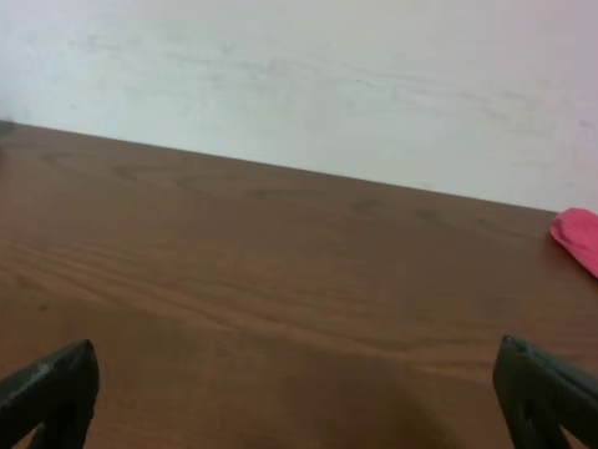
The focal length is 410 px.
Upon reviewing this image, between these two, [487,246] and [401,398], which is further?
[487,246]

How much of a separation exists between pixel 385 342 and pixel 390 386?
4.3cm

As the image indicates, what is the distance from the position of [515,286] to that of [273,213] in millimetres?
275

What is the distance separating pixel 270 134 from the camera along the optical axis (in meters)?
0.585

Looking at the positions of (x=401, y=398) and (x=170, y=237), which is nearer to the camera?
(x=401, y=398)

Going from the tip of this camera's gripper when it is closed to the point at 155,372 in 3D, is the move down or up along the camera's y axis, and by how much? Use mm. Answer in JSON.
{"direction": "down", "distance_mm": 70}

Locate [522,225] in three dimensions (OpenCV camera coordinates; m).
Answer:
(0.297, 0.001, 0.538)

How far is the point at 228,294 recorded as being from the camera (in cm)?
36.0

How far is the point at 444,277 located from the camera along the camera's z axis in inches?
16.52

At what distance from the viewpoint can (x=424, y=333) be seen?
0.347m

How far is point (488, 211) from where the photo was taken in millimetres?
560

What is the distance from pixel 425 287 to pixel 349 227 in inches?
4.69

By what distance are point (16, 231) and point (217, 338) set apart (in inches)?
10.01

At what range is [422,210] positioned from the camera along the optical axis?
0.541 m

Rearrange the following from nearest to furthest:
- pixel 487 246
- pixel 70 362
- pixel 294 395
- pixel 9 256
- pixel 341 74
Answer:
pixel 70 362, pixel 294 395, pixel 9 256, pixel 487 246, pixel 341 74

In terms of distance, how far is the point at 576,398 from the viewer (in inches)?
2.75

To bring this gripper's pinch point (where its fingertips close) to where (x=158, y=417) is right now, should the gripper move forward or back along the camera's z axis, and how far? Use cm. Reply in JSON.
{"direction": "forward", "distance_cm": 16.0}

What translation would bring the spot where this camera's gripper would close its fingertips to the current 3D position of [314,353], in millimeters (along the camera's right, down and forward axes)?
(14, 66, 219)

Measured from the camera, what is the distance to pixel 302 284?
384mm

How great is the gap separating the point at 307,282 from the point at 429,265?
0.141m

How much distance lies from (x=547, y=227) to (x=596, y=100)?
0.165 m

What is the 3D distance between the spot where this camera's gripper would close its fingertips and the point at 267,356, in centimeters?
22.2

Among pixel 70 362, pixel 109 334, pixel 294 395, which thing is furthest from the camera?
pixel 109 334

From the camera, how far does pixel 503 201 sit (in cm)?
57.3

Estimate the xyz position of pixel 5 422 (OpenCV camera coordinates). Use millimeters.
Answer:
(-48, 33, 65)

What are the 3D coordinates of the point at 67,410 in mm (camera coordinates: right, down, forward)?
(-48, 39, 83)

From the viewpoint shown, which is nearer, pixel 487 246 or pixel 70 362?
pixel 70 362
